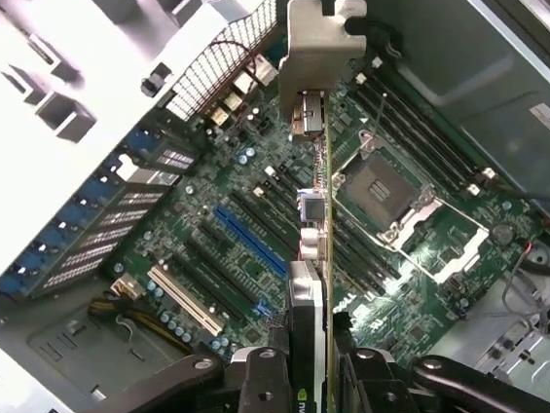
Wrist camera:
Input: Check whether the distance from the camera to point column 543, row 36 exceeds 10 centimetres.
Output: Yes.
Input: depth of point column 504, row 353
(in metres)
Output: ~0.363 metres.
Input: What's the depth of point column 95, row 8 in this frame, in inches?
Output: ~14.7 inches.
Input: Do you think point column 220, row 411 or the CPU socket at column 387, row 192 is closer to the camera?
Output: Point column 220, row 411.
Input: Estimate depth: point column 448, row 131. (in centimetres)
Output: ~35.3 centimetres.
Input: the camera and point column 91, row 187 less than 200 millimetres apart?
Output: No.
